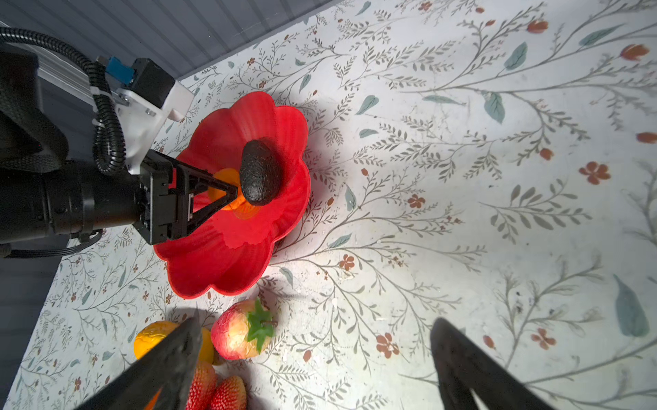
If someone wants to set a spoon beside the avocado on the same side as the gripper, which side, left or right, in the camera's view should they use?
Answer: Right
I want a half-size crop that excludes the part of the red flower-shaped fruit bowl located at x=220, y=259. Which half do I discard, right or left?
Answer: Left
